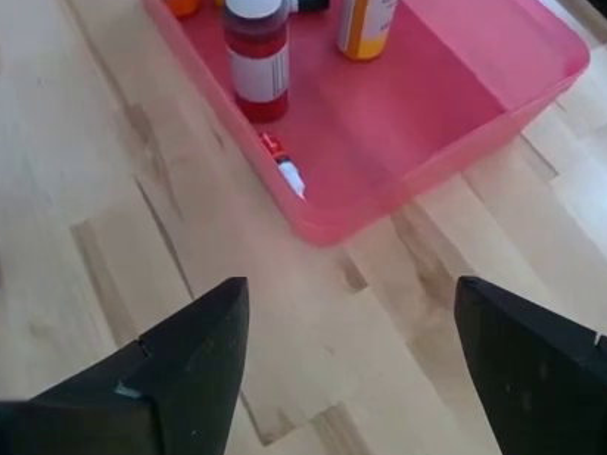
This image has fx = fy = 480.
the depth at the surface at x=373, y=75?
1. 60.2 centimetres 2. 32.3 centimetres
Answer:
2.
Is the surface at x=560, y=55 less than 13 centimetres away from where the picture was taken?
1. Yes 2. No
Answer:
2.
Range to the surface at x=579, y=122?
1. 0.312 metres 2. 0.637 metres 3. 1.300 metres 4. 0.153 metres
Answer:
1.
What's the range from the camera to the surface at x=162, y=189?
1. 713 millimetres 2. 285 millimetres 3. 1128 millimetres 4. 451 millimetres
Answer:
2.
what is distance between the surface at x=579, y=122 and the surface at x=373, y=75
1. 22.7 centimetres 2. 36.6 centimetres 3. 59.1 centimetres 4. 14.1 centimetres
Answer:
4.
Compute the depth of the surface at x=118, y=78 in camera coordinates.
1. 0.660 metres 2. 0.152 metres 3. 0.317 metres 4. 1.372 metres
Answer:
3.
